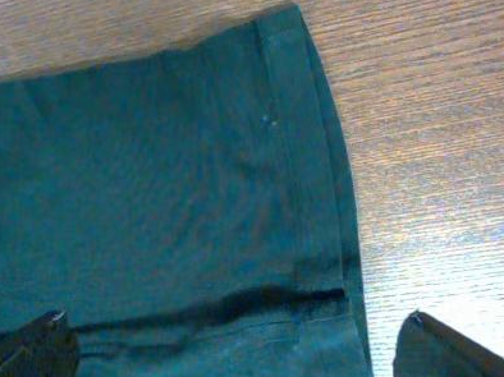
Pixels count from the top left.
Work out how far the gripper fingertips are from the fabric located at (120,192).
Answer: Looks like 6.5 inches.
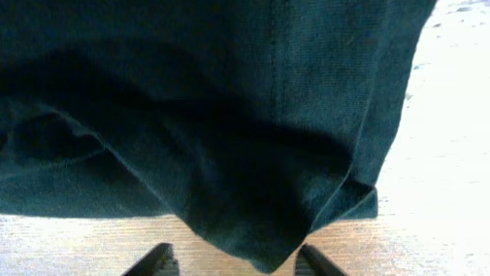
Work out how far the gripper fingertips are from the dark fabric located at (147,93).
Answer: Looks like 2.2 inches.
